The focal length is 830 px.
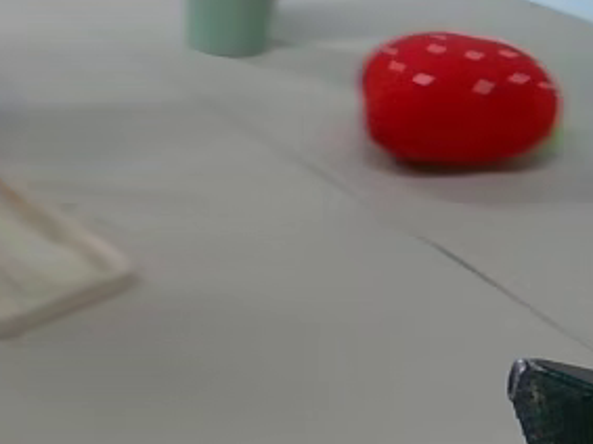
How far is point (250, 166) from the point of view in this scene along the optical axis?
378 mm

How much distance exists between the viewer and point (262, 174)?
0.371 m

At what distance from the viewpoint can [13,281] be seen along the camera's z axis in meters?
0.269

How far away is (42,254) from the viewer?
287 mm

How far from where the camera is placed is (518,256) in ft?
1.111

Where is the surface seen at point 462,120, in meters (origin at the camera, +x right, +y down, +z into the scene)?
(0.072, -0.044, 0.397)

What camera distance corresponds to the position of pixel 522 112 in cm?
41.0

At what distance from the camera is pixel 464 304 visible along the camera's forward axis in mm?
298

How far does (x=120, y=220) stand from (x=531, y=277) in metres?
0.155

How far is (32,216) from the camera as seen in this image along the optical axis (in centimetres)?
30.8

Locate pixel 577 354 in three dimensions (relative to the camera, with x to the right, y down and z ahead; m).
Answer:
(0.087, 0.043, 0.278)

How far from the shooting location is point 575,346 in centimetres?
28.3

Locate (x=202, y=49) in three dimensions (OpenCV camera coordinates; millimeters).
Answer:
(-58, -103, 509)
